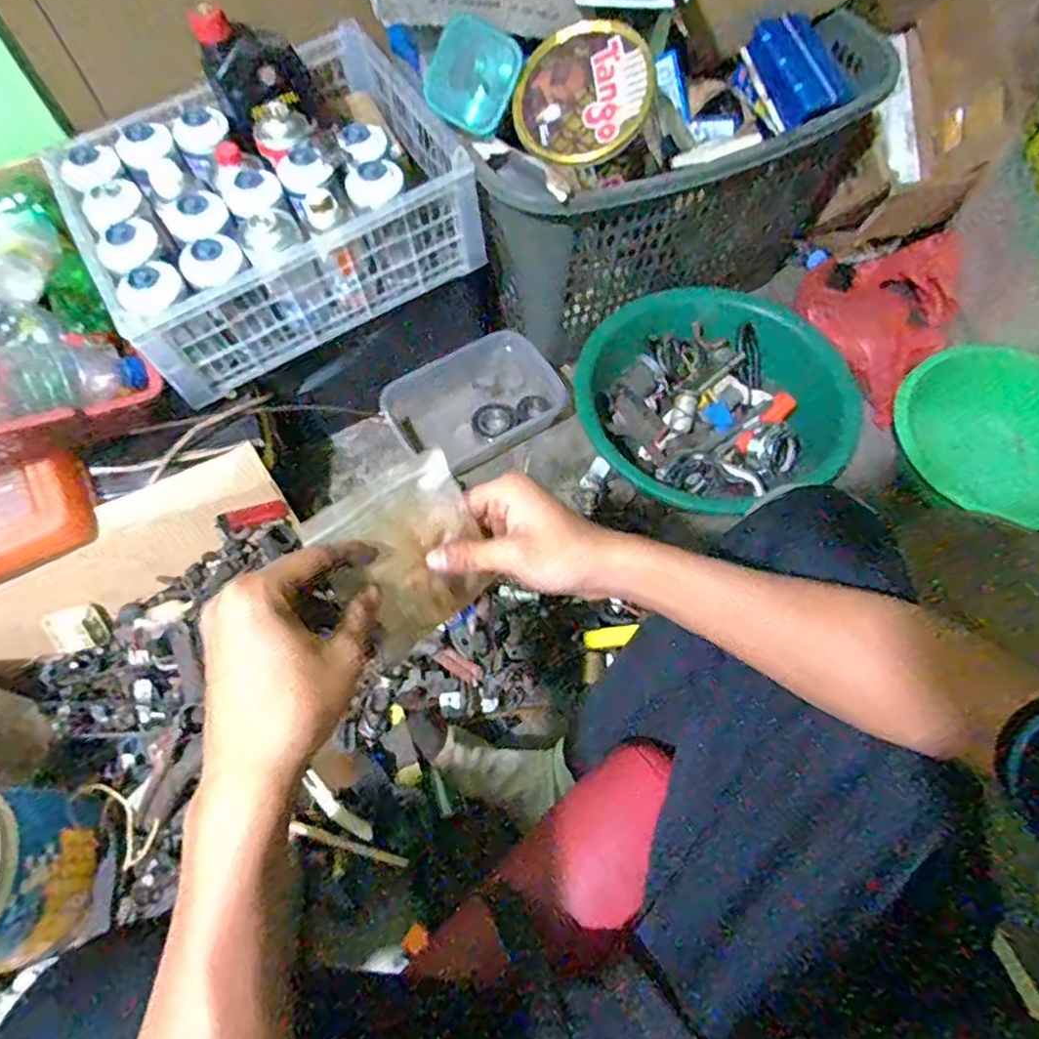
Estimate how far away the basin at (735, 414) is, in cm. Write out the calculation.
Endpoints: (574, 403), (864, 403)
Real size ≈ 40.5 cm
Size in pixels = 864 − 574 = 290 px
Focal length ≈ 620 px
Depth = focal length × real size ÷ size in pixels = 620 × 40.5 ÷ 290 = 86.6 cm
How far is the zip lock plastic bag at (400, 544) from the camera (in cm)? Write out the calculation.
Endpoints: (367, 484), (452, 620)
Real size ≈ 9.8 cm
Size in pixels = √((452 − 367)² + (620 − 484)²) = 160 px
Depth = focal length × real size ÷ size in pixels = 620 × 9.8 ÷ 160 = 38.0 cm
